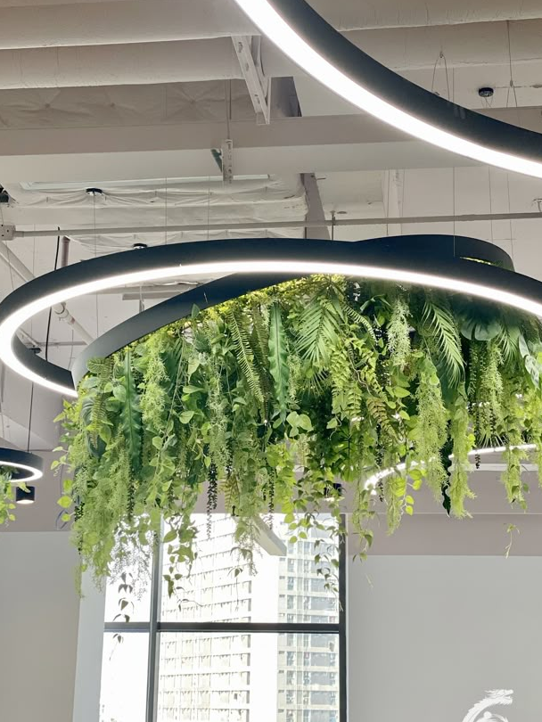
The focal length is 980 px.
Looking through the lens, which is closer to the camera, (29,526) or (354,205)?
(354,205)

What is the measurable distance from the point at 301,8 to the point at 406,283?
1.29 meters

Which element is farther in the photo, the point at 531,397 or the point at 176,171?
the point at 176,171

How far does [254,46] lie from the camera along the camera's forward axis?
356 cm

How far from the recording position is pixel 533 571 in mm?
8708

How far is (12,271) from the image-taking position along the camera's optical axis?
6.85m

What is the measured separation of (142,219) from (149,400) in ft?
8.52

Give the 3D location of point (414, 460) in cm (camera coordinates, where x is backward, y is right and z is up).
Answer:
(-284, 42, -29)

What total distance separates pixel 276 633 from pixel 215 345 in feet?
25.0

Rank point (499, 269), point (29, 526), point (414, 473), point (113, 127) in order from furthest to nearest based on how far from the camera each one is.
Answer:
point (29, 526)
point (113, 127)
point (414, 473)
point (499, 269)

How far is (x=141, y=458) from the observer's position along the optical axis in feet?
9.34

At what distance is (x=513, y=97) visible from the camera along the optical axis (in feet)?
15.3

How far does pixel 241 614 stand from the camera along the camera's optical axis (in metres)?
9.93

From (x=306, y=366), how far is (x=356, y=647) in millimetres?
6547

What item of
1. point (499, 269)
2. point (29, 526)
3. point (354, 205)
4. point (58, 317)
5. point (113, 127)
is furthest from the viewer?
point (29, 526)

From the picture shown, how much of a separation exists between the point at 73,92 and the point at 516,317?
2.50 meters

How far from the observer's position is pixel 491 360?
268 cm

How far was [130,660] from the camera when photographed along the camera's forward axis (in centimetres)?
1006

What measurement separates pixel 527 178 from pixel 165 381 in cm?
329

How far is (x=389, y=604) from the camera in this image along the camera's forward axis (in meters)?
8.72

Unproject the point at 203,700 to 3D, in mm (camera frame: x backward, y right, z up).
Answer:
(-9938, -682, -3438)

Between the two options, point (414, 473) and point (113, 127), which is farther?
point (113, 127)

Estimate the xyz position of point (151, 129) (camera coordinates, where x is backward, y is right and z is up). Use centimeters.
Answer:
(-411, -50, 98)
